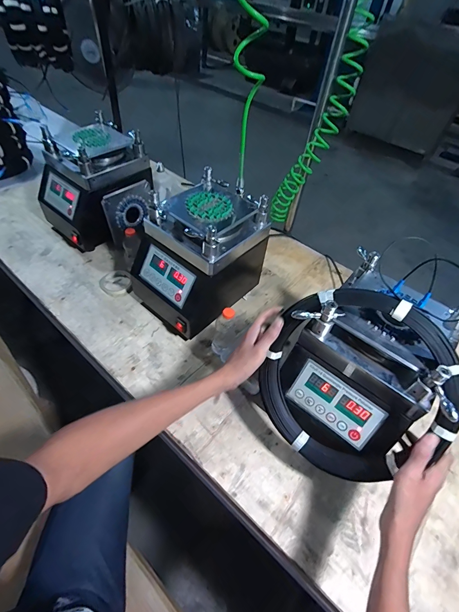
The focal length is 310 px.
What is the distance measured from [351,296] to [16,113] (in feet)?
4.95

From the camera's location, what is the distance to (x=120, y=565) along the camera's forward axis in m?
0.57

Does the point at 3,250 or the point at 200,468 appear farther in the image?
the point at 3,250

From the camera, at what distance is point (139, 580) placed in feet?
1.88

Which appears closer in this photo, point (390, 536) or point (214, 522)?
point (390, 536)

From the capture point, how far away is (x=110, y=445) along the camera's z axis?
407mm

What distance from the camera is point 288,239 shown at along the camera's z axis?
3.597 ft

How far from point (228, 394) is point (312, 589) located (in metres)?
0.35

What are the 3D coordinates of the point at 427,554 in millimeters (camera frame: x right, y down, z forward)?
(340, 427, 529)

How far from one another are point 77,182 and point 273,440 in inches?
33.23

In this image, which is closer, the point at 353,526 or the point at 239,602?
the point at 353,526

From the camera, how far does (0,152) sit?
47.68 inches

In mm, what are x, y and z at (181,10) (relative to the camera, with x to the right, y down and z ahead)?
(-182, -1126, 1176)

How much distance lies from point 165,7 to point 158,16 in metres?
0.05

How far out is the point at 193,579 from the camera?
106.0 centimetres

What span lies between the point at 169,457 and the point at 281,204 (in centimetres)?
101.8

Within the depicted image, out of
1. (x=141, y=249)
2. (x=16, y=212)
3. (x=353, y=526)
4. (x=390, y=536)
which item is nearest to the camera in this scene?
(x=390, y=536)

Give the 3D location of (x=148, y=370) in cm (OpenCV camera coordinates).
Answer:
(-19.1, 15.2, 72.5)

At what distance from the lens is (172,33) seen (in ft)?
3.93

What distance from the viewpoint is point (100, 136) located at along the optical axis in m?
0.93

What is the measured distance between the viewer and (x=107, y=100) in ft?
4.52

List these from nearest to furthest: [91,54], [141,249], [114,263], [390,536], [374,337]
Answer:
[390,536] → [374,337] → [141,249] → [114,263] → [91,54]

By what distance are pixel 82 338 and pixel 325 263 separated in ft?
2.51
